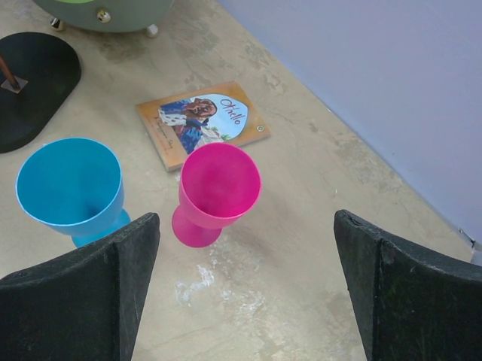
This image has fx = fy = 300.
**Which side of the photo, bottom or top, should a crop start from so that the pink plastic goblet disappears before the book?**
bottom

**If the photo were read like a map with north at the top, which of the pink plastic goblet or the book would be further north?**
the book

